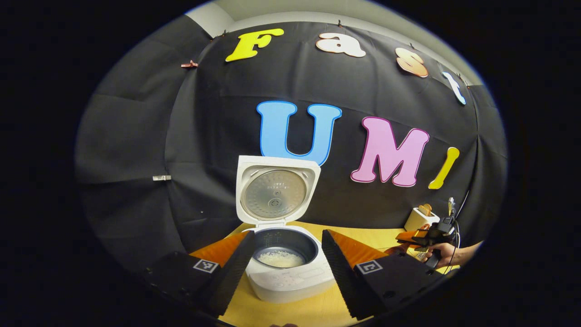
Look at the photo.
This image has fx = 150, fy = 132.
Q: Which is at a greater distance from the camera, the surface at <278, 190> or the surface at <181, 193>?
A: That would be the surface at <181, 193>.
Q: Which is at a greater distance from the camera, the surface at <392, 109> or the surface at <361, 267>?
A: That would be the surface at <392, 109>.
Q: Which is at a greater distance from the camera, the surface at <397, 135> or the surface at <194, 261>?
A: That would be the surface at <397, 135>.
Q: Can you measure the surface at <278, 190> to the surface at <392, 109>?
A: approx 593mm
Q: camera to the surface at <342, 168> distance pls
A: 573mm or so.
